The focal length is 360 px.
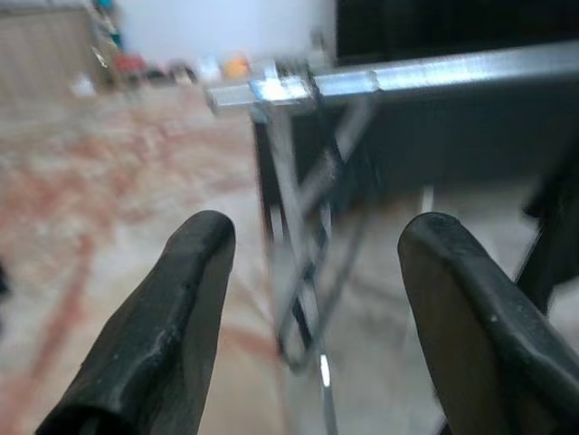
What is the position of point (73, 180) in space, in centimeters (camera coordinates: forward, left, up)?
(40.0, 24.5, 4.2)

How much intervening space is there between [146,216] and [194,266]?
0.274 m

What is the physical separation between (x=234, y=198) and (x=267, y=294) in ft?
0.450

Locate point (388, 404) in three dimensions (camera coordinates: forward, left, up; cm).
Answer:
(95.8, -25.5, -49.7)

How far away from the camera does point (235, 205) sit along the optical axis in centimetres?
33.1

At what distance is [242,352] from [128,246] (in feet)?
0.485

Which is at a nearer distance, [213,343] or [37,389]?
[213,343]

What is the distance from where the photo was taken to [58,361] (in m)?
0.196

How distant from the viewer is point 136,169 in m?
0.409

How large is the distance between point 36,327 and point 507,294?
0.253 meters

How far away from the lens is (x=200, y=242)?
8.1 cm

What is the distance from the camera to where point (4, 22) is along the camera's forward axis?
3.124ft

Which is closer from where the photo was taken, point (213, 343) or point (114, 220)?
point (213, 343)

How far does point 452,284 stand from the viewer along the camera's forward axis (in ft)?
0.236

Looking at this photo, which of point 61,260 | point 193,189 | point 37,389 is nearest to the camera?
point 37,389

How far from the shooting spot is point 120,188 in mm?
370

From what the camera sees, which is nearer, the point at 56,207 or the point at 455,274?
the point at 455,274

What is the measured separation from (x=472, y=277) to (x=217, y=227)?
2.34 inches

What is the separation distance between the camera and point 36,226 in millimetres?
320

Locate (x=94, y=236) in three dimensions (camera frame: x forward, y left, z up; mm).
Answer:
(297, 164, -16)

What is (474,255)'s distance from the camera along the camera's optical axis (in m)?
0.074

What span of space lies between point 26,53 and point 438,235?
1.329 meters

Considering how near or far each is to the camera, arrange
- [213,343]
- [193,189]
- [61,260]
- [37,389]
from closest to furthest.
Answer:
[213,343] → [37,389] → [61,260] → [193,189]
